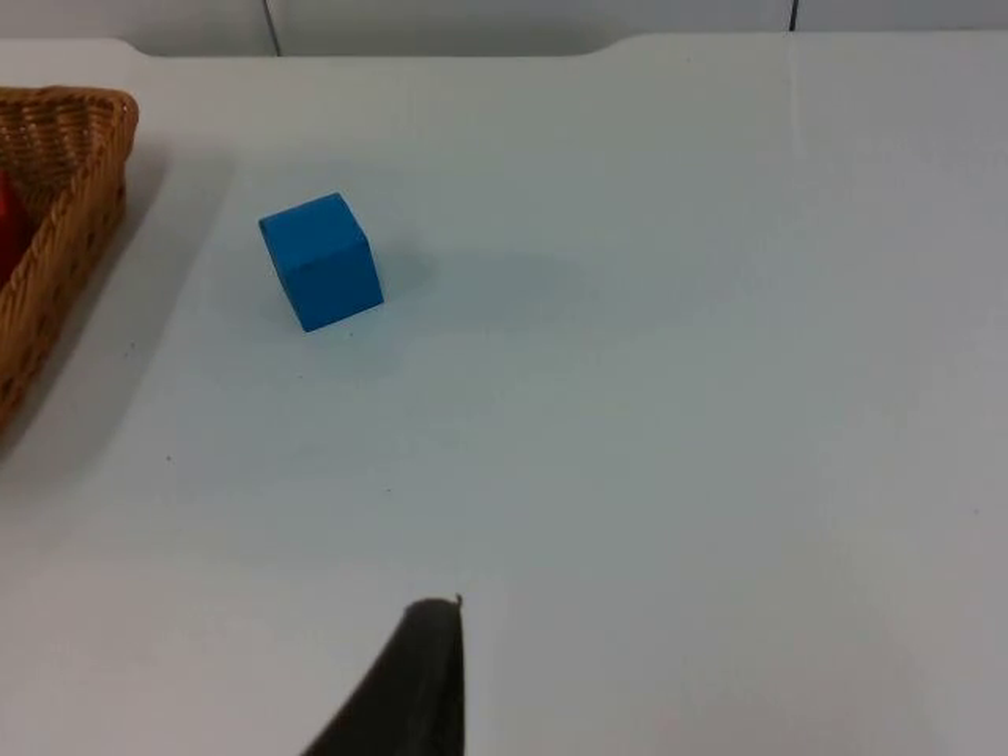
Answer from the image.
Measured across, the blue cube comes to 5.1 cm.
From the viewpoint of this photo, the blue cube is 52.7 cm away.
In the real scene, the brown woven basket near (65, 134) and the blue cube near (317, 243) are separated by 22.5 cm, point to point.
